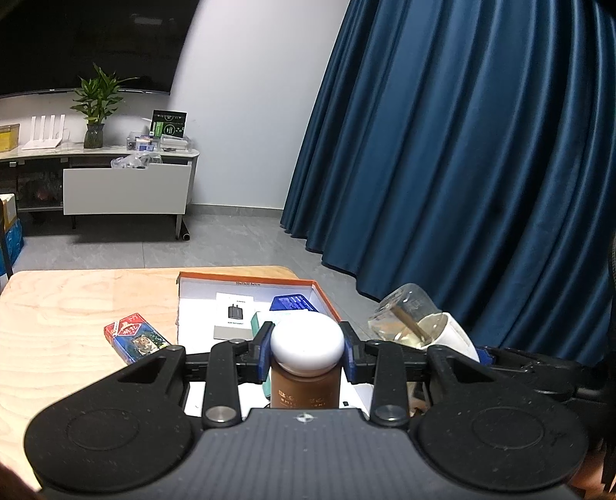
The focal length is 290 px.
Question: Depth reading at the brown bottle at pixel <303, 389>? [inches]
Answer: 4.6

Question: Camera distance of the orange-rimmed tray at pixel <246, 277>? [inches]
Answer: 17.9

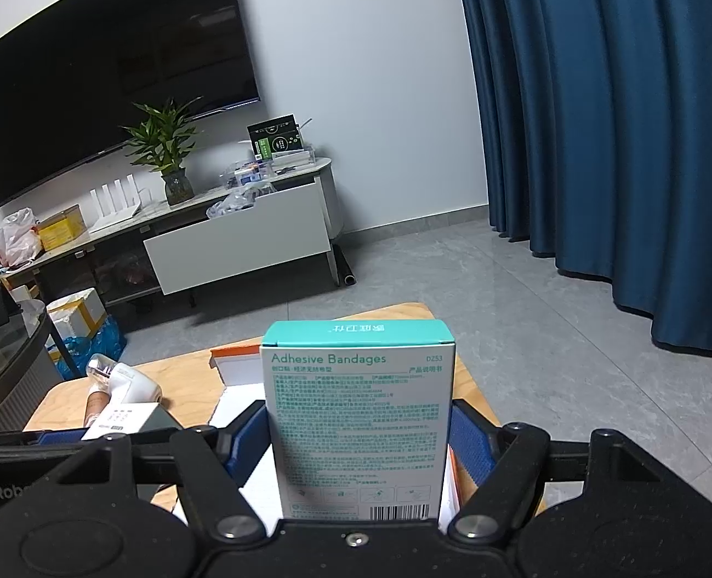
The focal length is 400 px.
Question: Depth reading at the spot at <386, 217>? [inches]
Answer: 72.7

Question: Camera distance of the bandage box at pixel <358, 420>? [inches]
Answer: 5.1

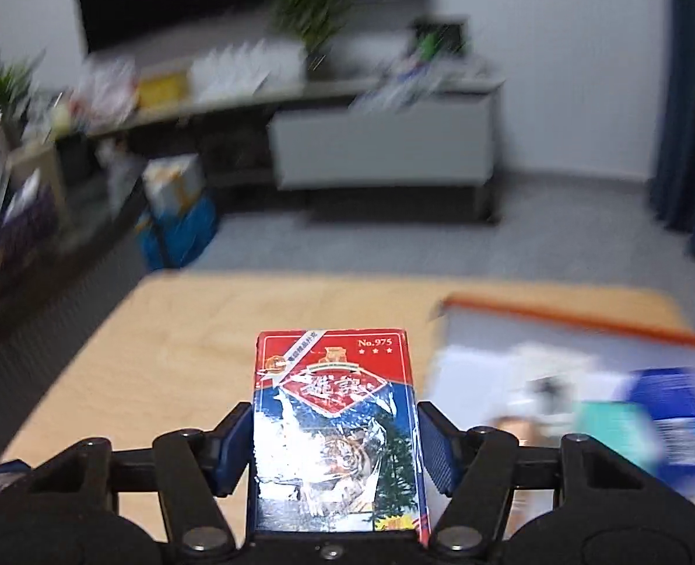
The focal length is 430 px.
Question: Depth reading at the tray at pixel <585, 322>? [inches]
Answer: 11.0

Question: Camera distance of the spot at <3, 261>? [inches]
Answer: 15.3

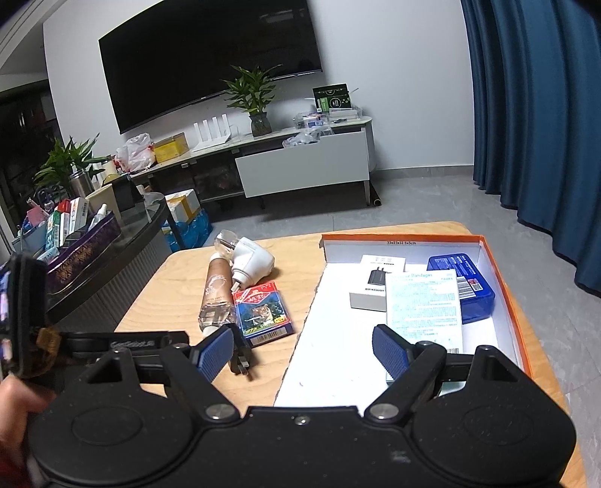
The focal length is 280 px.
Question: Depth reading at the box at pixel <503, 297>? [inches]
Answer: 9.3

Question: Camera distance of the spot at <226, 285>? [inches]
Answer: 15.5

